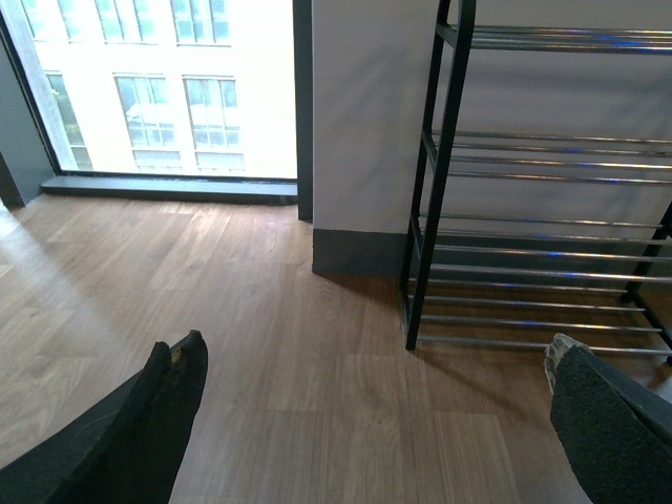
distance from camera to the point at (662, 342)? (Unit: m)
0.777

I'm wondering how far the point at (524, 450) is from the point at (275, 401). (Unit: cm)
37.8

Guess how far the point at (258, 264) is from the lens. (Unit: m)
1.001

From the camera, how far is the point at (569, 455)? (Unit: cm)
9.0

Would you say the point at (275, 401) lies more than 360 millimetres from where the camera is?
Yes

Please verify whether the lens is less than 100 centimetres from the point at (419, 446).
Yes

